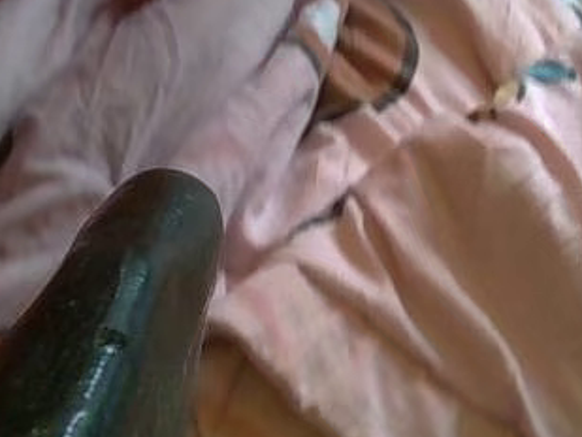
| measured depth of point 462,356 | 335 mm |
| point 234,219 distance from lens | 378 mm |
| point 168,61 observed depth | 401 mm |
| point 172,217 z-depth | 88 mm |
